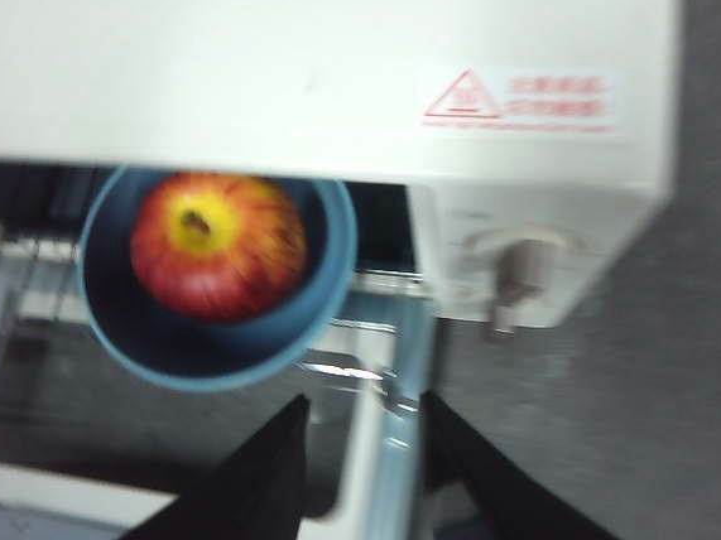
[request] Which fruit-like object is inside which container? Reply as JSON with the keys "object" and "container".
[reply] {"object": "red and yellow apple", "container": "blue bowl"}
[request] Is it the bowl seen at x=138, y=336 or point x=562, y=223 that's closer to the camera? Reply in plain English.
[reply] Should be point x=562, y=223.
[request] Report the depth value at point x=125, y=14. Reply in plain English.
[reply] Point x=125, y=14 sits about 0.182 m away.
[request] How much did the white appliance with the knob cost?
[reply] Can't tell from the photo.
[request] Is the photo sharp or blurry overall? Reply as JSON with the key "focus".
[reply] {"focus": "blurry"}
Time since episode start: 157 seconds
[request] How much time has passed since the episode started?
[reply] 157 seconds
